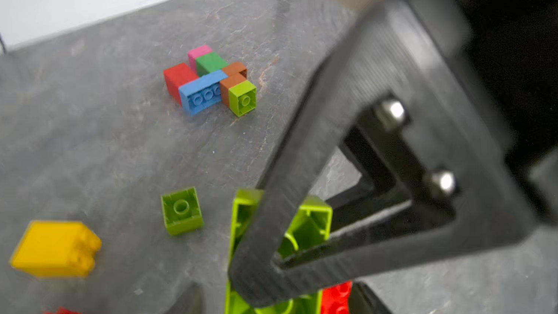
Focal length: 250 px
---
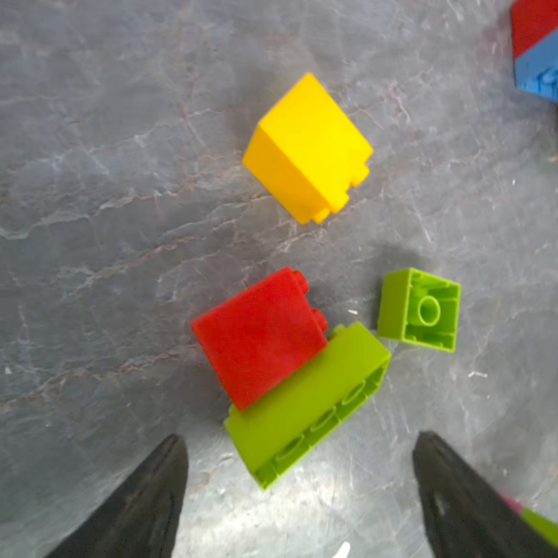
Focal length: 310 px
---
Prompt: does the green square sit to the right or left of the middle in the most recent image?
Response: right

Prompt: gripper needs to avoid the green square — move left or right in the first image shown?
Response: right

